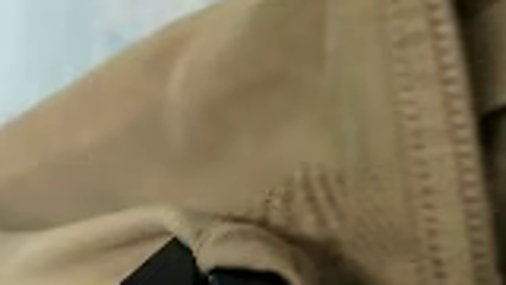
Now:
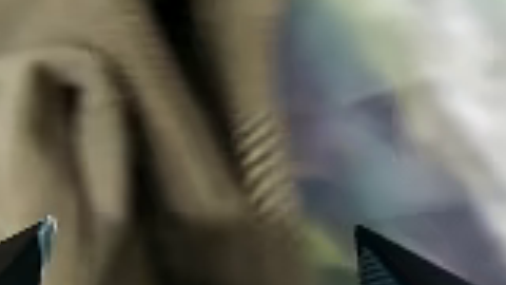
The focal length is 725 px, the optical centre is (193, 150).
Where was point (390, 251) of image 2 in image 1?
on the gripper
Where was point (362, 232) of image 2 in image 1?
on the gripper
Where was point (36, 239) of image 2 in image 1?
on the gripper
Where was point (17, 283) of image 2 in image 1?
on the gripper
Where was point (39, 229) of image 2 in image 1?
on the gripper
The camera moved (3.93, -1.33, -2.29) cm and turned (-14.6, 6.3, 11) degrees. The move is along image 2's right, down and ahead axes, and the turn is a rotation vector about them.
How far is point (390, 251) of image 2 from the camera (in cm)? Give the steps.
Same point in image 1: it moves with the camera, so can't triangulate
Depth by eye ≈ 15.0 cm
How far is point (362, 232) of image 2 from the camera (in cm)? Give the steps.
Same point in image 1: it moves with the camera, so can't triangulate
Depth by eye ≈ 16.5 cm
